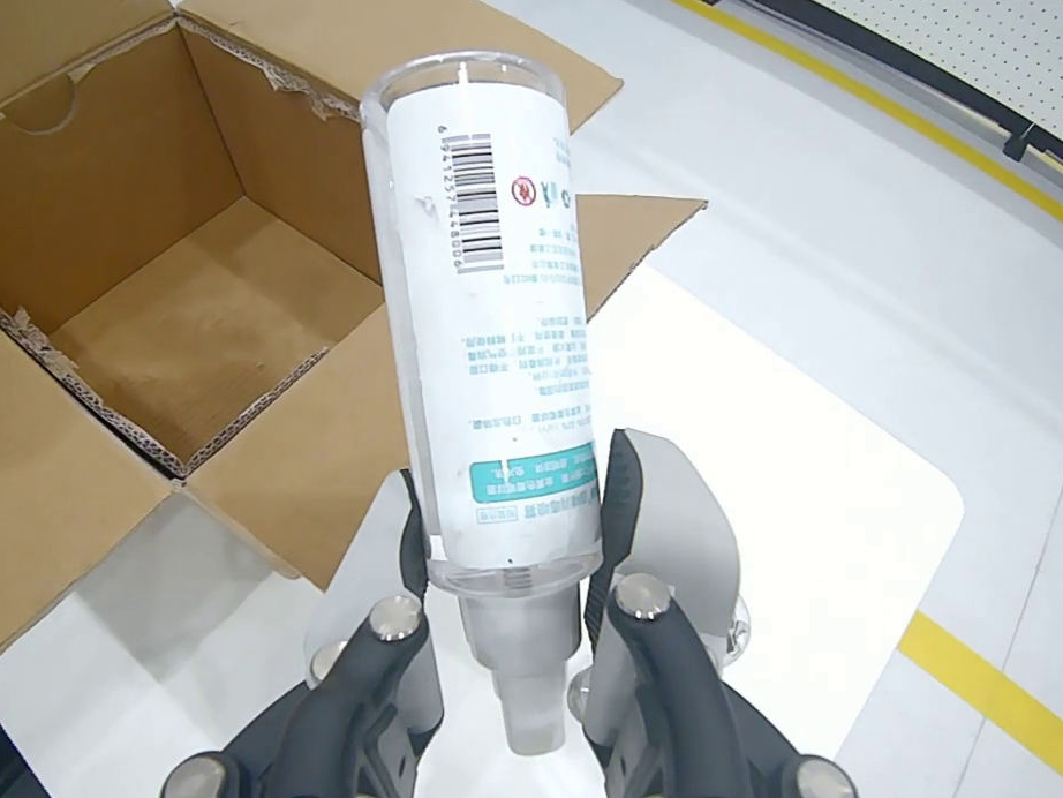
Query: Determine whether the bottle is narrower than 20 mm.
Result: No.
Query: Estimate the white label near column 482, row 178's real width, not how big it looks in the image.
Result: ~32 mm.
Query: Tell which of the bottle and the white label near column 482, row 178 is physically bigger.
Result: The bottle.
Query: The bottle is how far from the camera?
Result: ~93 mm.
